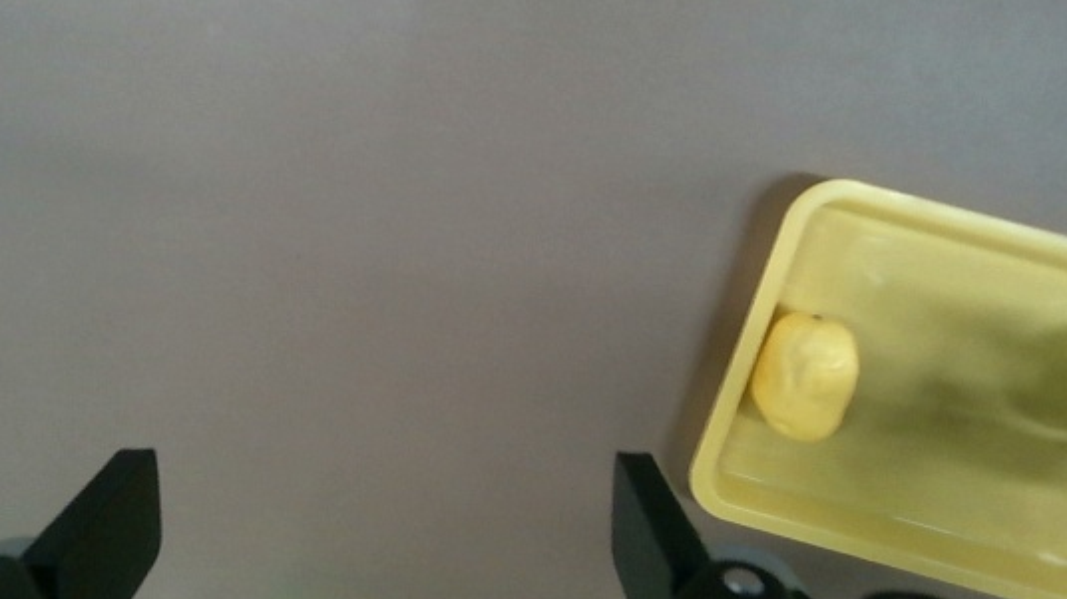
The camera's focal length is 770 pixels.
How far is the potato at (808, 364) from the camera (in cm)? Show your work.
Real span ≈ 8.4 cm
Edge pixels: (785, 434), (824, 319)
Span in pixels = sqrt((824 - 785)^2 + (434 - 319)^2) = 121 px
Depth = focal length * real span / span in pixels = 770 * 8.4 / 121 = 53.5 cm
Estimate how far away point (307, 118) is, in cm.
55.0
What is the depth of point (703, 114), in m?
0.520
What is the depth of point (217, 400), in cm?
60.2
